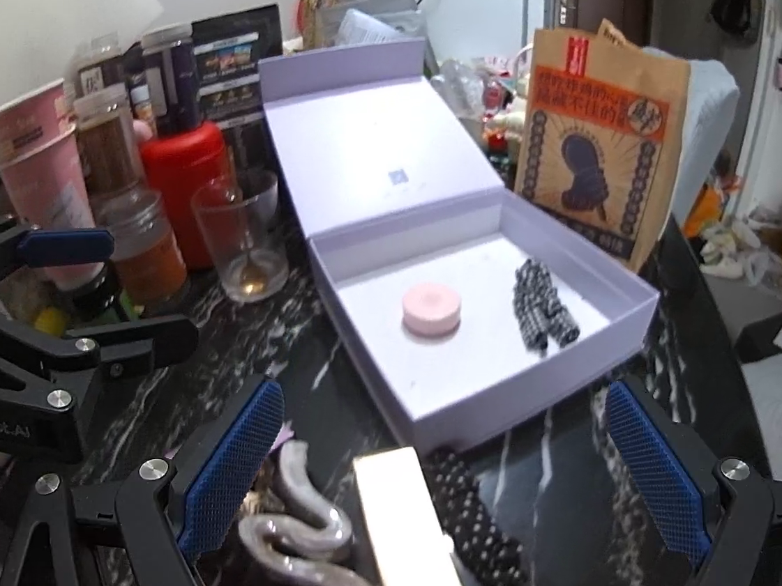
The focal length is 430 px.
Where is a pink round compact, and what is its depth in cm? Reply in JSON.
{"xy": [431, 310], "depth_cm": 35.3}
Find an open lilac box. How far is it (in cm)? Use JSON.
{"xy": [524, 411], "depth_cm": 28.2}
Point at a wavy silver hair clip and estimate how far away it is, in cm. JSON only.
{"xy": [307, 536], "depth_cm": 18.3}
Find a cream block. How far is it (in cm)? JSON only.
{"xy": [409, 533], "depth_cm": 18.1}
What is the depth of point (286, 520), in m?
0.19
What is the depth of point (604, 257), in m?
0.36
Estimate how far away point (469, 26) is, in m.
1.02
